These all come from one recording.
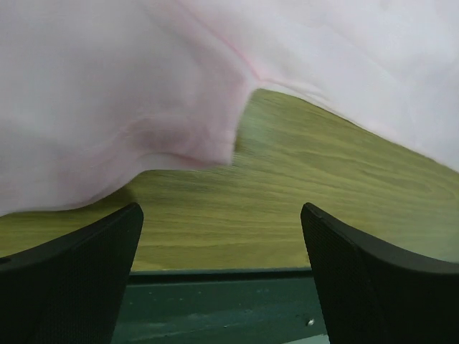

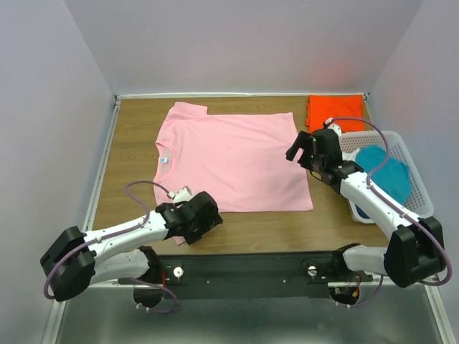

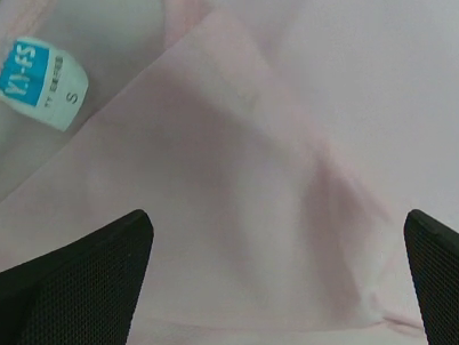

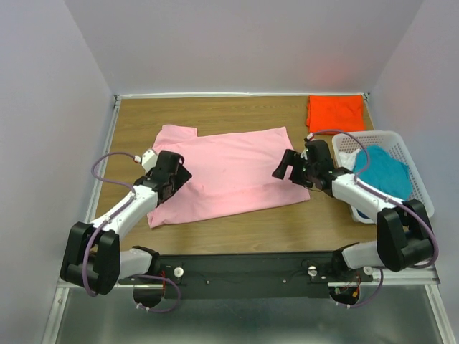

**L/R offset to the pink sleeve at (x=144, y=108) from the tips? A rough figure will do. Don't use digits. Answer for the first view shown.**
left thirty-four millimetres

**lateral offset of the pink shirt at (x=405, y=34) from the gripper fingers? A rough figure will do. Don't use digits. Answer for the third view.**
right fifty-eight millimetres

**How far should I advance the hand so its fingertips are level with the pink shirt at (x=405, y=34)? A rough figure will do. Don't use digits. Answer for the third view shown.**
ninety-six millimetres

